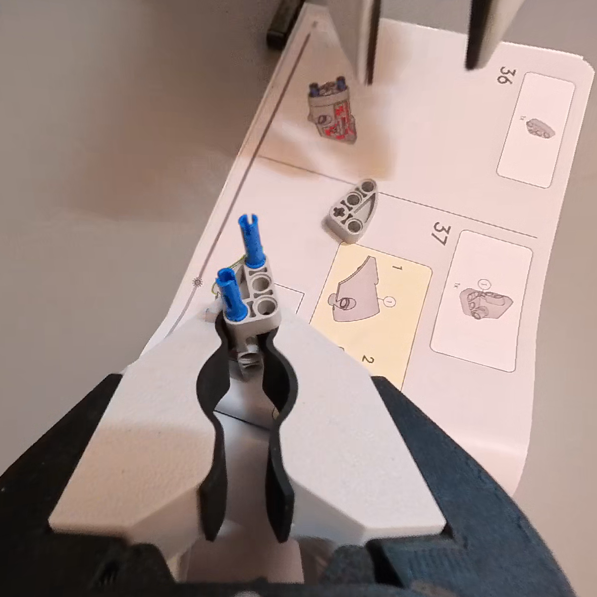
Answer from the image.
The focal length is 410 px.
(1) Report the point-to-point distance between pixel x=496, y=468 and pixel x=423, y=32. (Unit: centimetres) Tell me briefly.
Solution: Estimated: 19.0 cm.
(2) Of pixel x=406, y=160 and pixel x=496, y=468, which sits deeper in the scene? Tell me briefly.
Solution: Farther: pixel x=406, y=160
(3) Camera distance of pixel x=423, y=32? (Unit: centimetres) Tell me briefly.
Solution: 20.8 cm, roughly.
(4) Compare the depth of pixel x=455, y=360 and pixel x=34, y=21. Which is farther? Tell me briefly.
Solution: Pixel x=34, y=21 is more distant.
